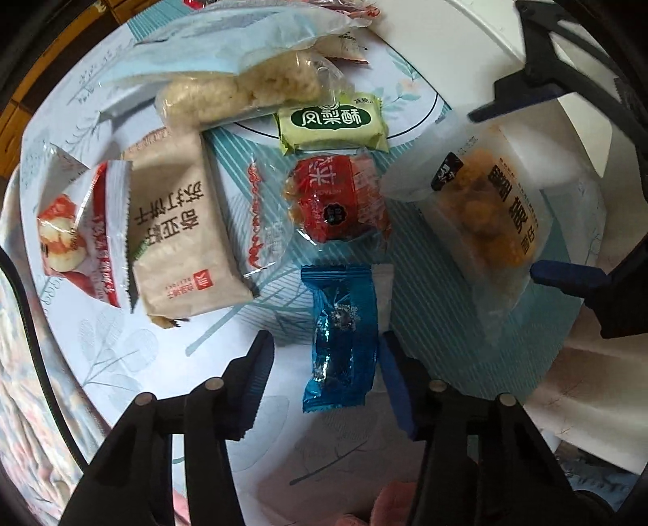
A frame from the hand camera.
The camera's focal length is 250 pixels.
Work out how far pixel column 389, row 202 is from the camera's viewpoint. about 0.149 meters
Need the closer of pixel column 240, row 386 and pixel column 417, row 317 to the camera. pixel column 240, row 386
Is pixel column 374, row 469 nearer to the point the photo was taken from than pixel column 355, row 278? no
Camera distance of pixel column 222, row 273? about 0.128 meters
